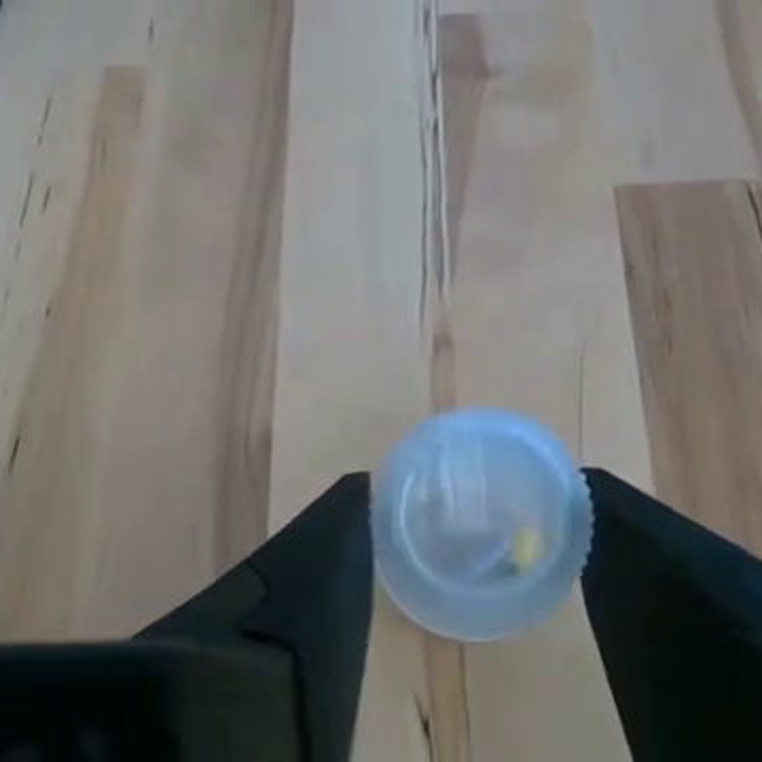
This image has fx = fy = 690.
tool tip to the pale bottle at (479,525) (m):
0.015
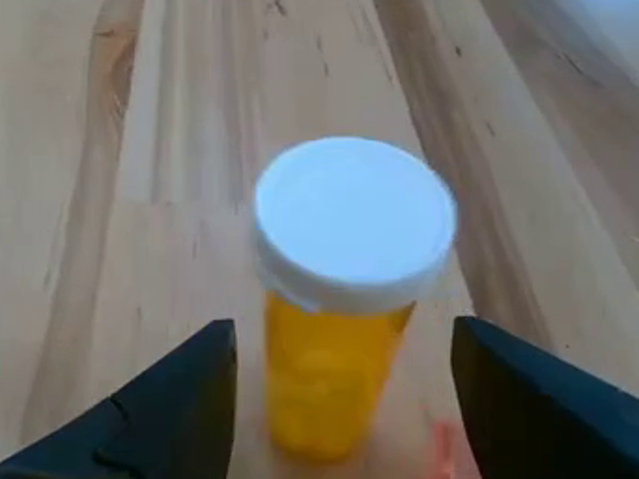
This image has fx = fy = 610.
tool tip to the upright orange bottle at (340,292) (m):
0.039
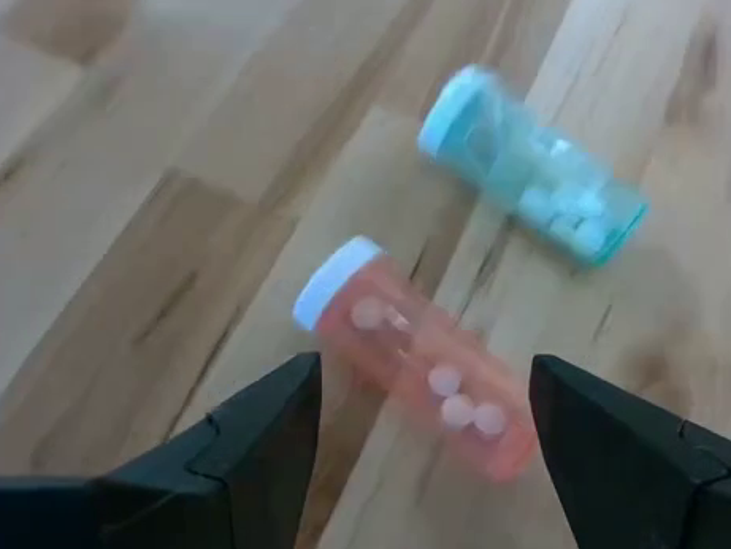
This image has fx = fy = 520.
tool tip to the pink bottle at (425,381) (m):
0.025
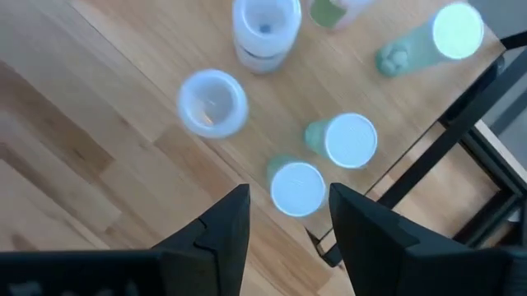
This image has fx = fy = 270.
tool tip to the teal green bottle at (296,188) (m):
0.021
